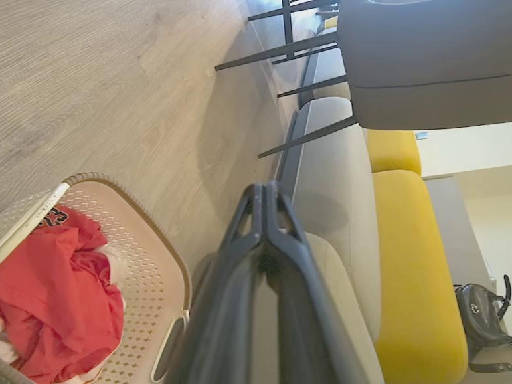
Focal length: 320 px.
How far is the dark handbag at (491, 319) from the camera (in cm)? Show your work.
Real span ≈ 40.7 cm
Edges: (485, 288), (502, 372)
Span in pixels = √((502 - 485)² + (372 - 288)²) = 86 px
Depth = focal length × real span / span in pixels = 320 × 40.7 / 86 = 151.4 cm
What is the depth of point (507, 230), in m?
2.379
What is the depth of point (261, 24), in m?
1.592
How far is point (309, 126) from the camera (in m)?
1.660
